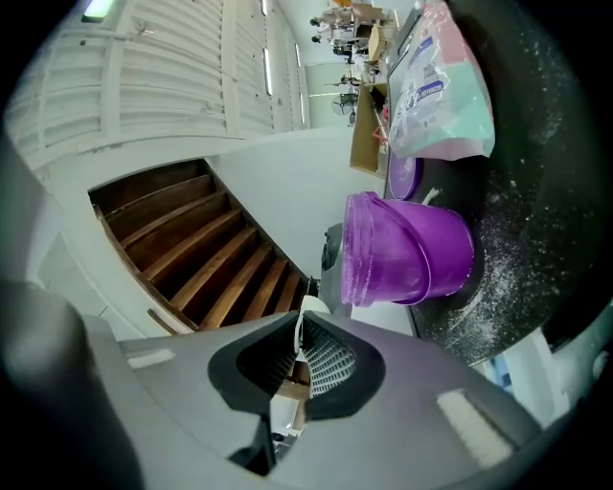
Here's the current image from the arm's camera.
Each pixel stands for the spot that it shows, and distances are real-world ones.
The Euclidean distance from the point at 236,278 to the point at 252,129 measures 104.5 in.
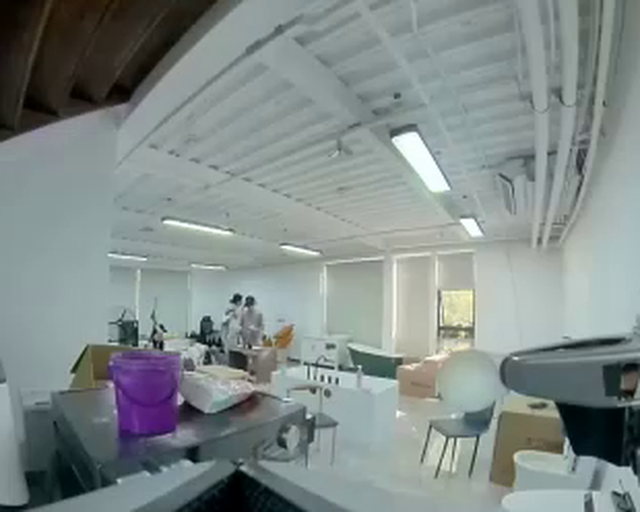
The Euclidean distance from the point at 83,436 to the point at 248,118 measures 93.9 in.
